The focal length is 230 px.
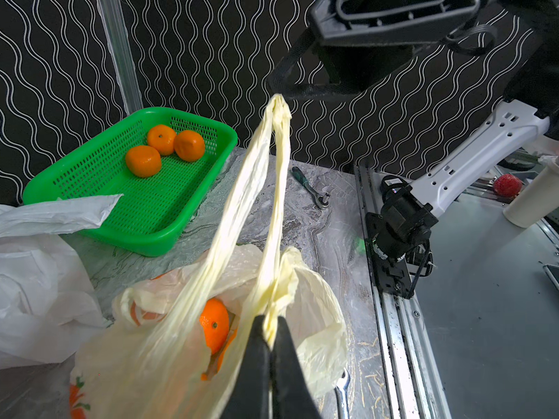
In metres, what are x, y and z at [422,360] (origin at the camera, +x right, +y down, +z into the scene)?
(0.236, 0.231, 0.402)

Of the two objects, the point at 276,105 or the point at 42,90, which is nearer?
the point at 276,105

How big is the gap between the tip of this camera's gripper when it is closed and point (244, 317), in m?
0.014

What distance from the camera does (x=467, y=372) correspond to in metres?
0.404

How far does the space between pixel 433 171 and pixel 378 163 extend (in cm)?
32.7

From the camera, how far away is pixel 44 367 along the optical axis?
31.1cm

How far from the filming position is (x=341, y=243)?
541 millimetres

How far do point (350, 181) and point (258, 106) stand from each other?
0.348 meters

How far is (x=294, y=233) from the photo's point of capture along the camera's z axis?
538 millimetres

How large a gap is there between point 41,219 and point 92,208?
0.052 m

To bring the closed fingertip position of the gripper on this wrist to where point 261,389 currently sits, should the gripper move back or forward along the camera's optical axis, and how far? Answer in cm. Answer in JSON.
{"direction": "back", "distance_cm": 3.5}

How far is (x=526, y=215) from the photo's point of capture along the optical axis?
658 mm

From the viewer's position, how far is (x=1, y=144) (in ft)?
1.412

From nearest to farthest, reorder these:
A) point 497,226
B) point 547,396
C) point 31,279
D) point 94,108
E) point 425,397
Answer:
point 31,279 < point 425,397 < point 547,396 < point 94,108 < point 497,226

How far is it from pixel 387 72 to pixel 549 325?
2.106ft

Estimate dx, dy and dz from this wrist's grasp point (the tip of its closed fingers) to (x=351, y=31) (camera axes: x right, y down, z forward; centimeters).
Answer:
(3.8, -12.9, 1.6)

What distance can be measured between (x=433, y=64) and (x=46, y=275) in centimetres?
80.2

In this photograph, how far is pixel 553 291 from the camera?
0.553m

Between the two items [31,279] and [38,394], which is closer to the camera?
[31,279]

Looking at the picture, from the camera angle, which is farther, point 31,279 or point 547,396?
point 547,396

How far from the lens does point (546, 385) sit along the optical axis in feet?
1.354

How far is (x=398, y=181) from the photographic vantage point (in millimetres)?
696

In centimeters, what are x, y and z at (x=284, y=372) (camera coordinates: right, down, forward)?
(0.1, 4.2, 6.8)

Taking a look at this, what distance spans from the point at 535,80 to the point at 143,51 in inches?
33.28

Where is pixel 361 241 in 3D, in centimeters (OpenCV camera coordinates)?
(19.1, 6.9, 55.6)

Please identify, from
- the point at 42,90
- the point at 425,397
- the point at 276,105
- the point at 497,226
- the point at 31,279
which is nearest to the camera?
the point at 276,105

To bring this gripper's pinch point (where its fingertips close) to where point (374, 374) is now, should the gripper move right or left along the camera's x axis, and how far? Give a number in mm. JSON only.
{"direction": "right", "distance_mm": 148}
